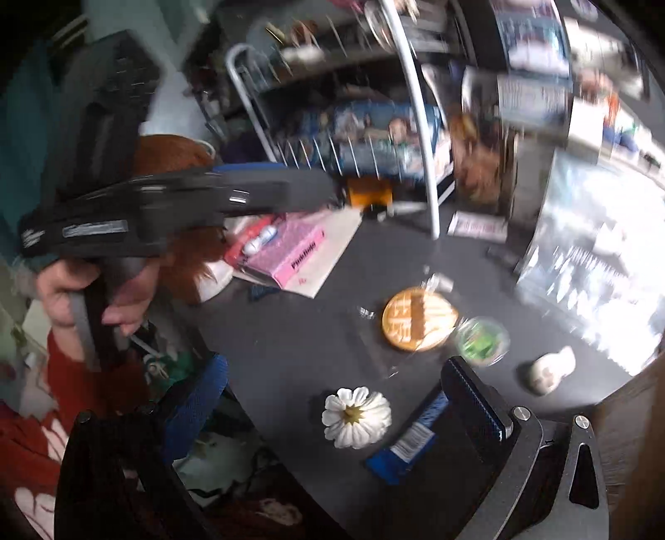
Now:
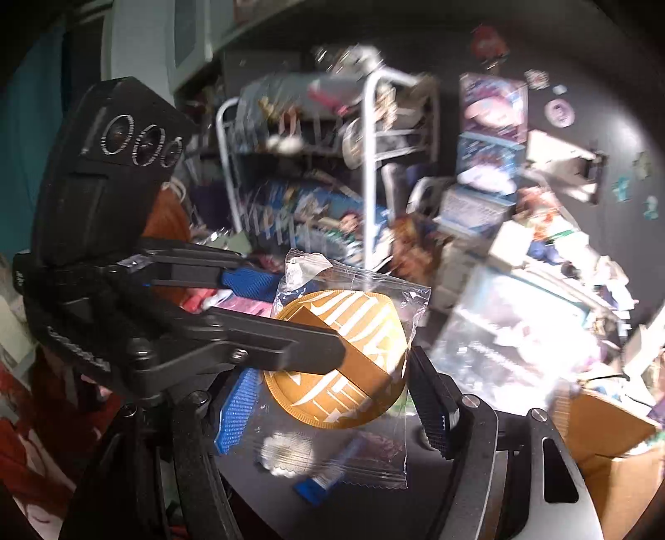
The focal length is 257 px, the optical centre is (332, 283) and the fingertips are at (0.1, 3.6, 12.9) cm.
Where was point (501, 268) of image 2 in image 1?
[585, 154]
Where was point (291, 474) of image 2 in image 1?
[362, 446]
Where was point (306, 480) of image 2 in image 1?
[382, 452]
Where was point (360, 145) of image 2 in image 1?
[390, 29]
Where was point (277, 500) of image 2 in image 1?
[343, 481]
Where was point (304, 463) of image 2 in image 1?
[378, 431]
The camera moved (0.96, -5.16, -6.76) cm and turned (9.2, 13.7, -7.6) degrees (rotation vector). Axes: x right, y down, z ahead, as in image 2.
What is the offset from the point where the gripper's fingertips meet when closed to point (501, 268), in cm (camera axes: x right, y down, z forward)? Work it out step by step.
Same point in image 1: (585, 154)
Lens distortion: too large to triangulate
Depth by eye ~ 27.8 cm
Right of the camera ~ 21.9 cm
Down from the camera ~ -1.9 cm
From the fingertips = (right, down, depth) - fingertips = (21.9, -1.9, 27.8) - (0.1, 3.6, 12.9) = (21.8, -5.5, 14.9) cm
Between the fingers? no
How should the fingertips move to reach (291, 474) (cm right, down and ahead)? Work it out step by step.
Same point in image 1: (362, 446)
Lens distortion: too large to triangulate
Depth by eye ~ 22.3 cm
Right of the camera ~ -4.5 cm
Down from the camera ~ 21.3 cm
From the fingertips = (right, down, depth) - fingertips = (-4.5, 21.3, 22.3) - (0.1, 3.6, 12.9) = (-4.6, 17.7, 9.4) cm
Between the fingers? no
